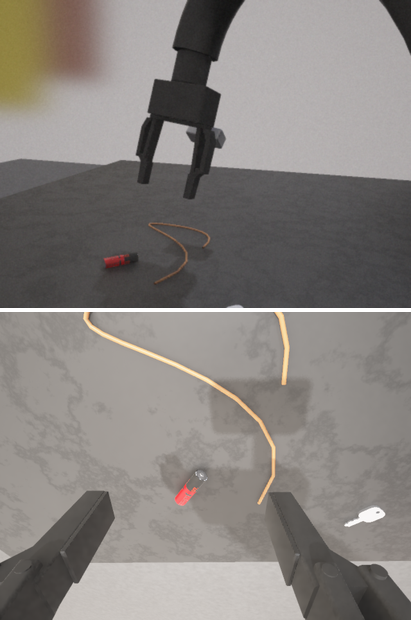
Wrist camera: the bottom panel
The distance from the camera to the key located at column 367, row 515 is 23.4 centimetres.
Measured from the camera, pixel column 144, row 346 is 16.1 centimetres away.
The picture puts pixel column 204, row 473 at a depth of 22.8 centimetres.
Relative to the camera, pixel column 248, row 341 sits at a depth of 15.0 centimetres.
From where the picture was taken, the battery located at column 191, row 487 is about 22.8 centimetres away.
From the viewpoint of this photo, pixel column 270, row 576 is 201.7 centimetres away.
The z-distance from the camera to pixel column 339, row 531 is 26.1 centimetres.
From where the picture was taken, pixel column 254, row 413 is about 18.2 centimetres away.
